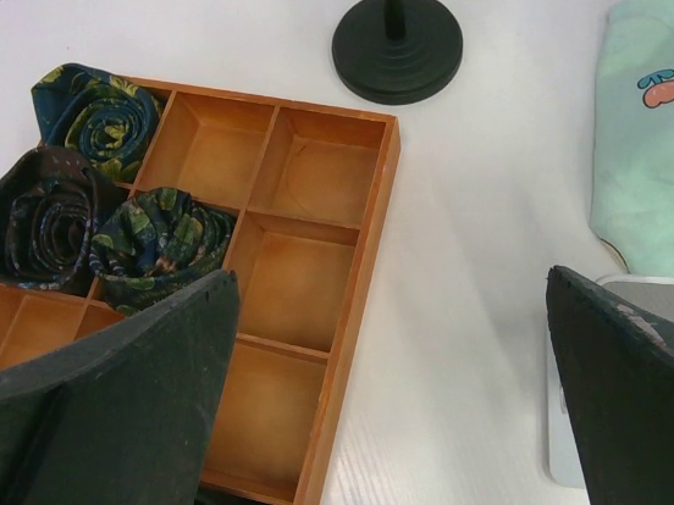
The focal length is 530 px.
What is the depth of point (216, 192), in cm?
41.4
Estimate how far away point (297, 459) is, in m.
0.338
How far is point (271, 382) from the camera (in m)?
0.358
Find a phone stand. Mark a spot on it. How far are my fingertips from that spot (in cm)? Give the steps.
Where the fingertips would meet: pixel (390, 280), depth ~ 14.9 cm
Phone stand: pixel (398, 32), depth ~ 43.0 cm
Forward = object depth - fingertip depth = 43.0 - 14.9 = 28.1 cm
Right of the fingertips ~ 0.3 cm
Down from the fingertips ~ -16.7 cm
Distance = sqrt(forward**2 + right**2 + down**2) = sqrt(28.1**2 + 0.3**2 + (-16.7)**2) = 32.7 cm
